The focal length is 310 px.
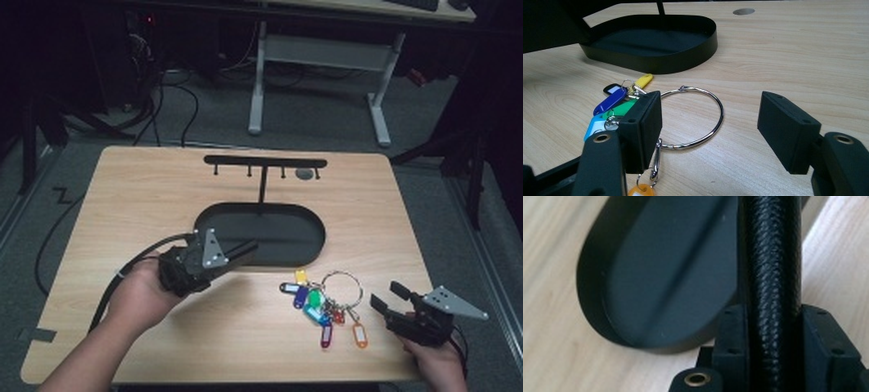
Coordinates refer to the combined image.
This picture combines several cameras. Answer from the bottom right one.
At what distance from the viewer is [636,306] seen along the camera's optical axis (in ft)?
0.93

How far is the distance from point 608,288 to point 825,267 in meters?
0.19

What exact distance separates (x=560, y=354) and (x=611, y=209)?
139mm

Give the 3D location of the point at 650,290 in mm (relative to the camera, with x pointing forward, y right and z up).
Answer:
(282, -38, 3)

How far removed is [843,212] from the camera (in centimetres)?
22.9

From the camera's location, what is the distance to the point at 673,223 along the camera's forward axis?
29.5cm

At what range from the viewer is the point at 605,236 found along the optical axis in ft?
0.99

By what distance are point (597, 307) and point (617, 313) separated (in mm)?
17

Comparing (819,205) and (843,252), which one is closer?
(843,252)

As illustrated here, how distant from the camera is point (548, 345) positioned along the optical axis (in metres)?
0.31

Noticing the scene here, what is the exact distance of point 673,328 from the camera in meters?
0.26

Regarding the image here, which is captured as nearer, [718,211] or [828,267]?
[828,267]

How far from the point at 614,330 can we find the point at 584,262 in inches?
2.50

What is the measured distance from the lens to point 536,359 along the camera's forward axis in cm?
31.3

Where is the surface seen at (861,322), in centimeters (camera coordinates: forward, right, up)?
(19.9, 11.2, -1.9)

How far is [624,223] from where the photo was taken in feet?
1.02

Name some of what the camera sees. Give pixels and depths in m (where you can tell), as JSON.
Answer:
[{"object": "tray", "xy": [653, 262], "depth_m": 0.290}, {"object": "black braided cable", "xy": [768, 248]}]

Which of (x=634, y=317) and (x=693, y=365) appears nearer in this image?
(x=693, y=365)
